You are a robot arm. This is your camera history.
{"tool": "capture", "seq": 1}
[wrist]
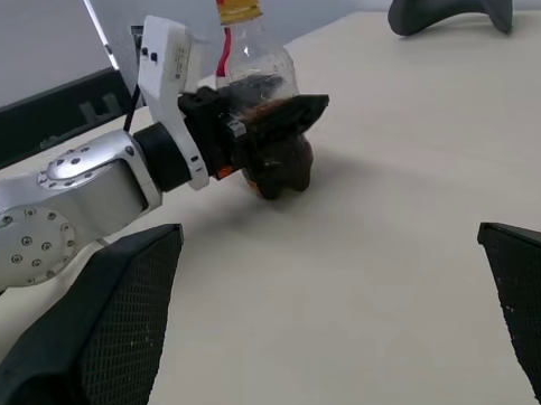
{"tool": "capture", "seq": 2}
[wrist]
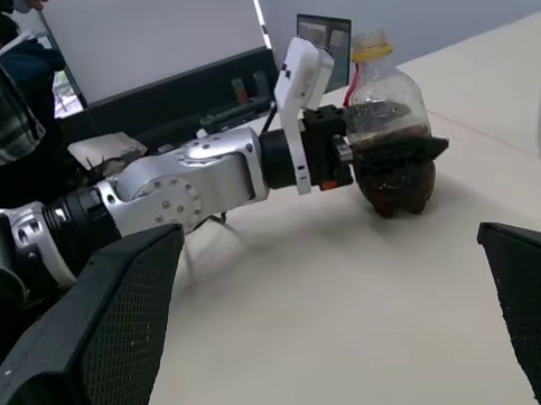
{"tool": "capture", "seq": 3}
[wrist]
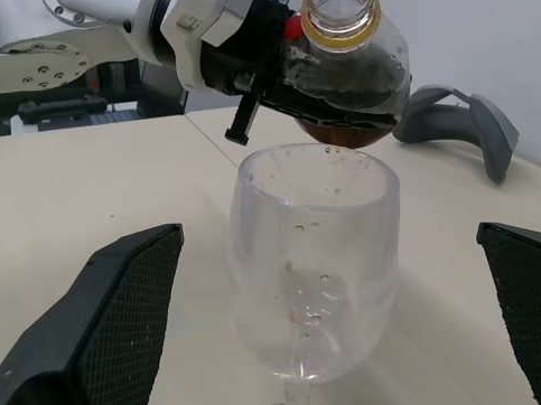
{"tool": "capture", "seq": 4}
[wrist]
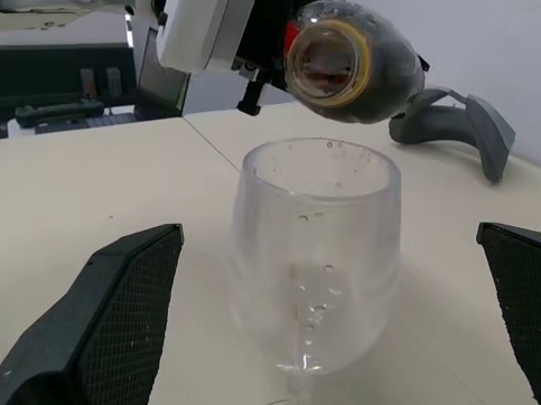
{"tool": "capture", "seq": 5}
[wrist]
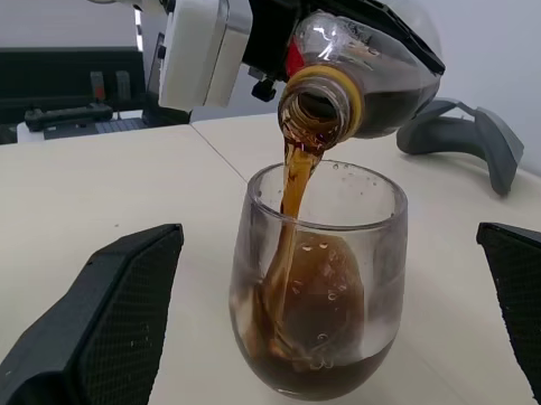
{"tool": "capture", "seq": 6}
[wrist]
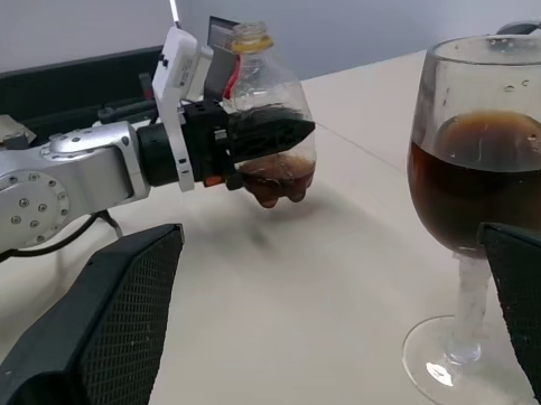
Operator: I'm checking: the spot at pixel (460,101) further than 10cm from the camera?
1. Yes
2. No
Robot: 1. Yes
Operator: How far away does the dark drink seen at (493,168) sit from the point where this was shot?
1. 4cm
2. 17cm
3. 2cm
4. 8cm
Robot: 2. 17cm
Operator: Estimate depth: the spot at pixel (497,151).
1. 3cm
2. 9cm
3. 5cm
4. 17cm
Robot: 4. 17cm
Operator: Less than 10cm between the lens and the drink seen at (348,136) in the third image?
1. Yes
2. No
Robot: 2. No
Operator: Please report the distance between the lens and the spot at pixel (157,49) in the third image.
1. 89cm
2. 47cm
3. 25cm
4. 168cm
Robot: 3. 25cm
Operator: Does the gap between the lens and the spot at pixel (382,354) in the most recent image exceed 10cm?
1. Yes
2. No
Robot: 1. Yes
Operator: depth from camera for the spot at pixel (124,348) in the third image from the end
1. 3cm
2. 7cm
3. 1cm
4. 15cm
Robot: 2. 7cm
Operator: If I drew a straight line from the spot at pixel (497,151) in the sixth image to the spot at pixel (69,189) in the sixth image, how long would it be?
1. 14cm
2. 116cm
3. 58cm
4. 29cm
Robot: 4. 29cm
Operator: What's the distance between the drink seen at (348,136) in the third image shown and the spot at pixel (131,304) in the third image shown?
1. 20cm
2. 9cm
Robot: 1. 20cm
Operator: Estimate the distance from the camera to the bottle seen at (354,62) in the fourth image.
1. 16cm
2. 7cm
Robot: 1. 16cm
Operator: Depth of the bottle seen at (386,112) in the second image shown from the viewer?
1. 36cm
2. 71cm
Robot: 1. 36cm
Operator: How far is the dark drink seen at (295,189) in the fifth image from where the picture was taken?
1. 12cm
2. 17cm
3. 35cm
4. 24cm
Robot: 2. 17cm
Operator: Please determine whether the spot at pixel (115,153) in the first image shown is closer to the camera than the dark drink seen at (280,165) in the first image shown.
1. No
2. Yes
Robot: 2. Yes
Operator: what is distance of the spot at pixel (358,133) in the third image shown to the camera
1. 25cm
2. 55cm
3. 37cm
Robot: 1. 25cm
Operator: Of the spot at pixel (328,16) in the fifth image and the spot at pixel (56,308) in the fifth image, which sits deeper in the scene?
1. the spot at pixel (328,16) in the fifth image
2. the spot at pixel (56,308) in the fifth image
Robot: 1. the spot at pixel (328,16) in the fifth image
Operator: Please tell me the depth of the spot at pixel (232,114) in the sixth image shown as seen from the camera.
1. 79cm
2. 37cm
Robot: 2. 37cm
